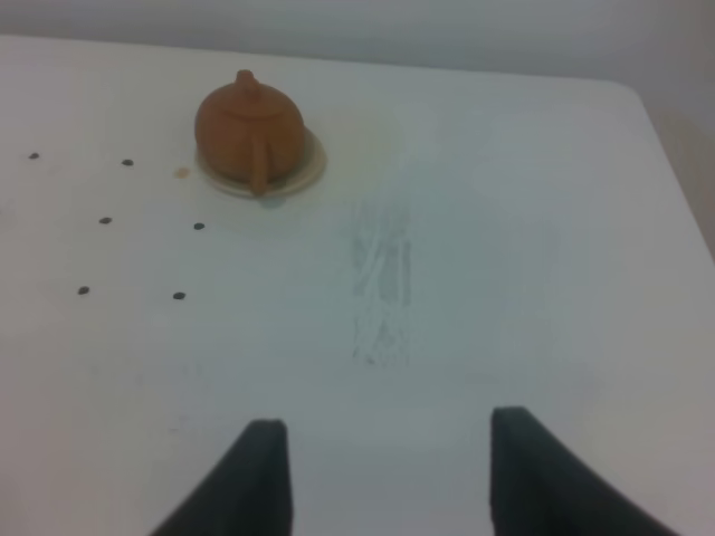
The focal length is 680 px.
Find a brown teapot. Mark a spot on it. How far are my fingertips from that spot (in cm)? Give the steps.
Where the fingertips would meet: at (373, 438), depth ≈ 12.0 cm
Brown teapot: at (249, 128), depth ≈ 52.8 cm
Ahead = object depth − fingertip depth = 52.8 − 12.0 = 40.8 cm
Right of the fingertips ≈ -8.8 cm
Down from the fingertips ≈ -13.9 cm
Distance = √(ahead² + right² + down²) = √(40.8² + (-8.8)² + (-13.9)²) = 44.0 cm
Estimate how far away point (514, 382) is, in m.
0.432
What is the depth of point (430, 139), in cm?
62.8
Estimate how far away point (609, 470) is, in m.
0.392
